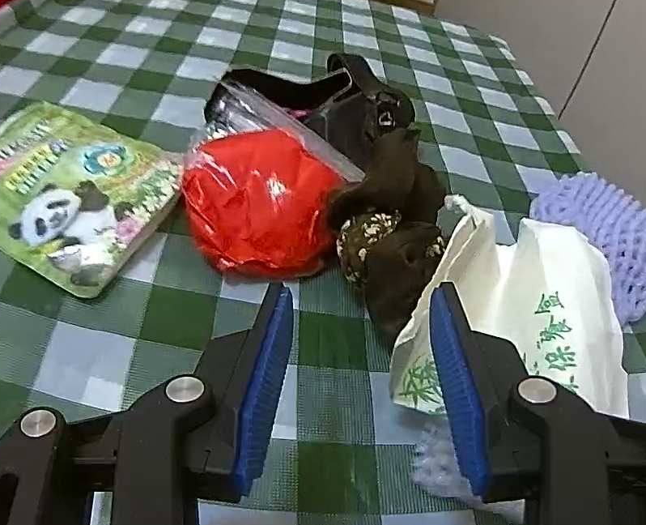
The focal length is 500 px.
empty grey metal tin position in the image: Can't see any empty grey metal tin
3D dist point (626, 460) to point (357, 354): 13.4 centimetres
panda-print packet position in the image: (65, 194)
red plastic bag (x, y): (267, 202)
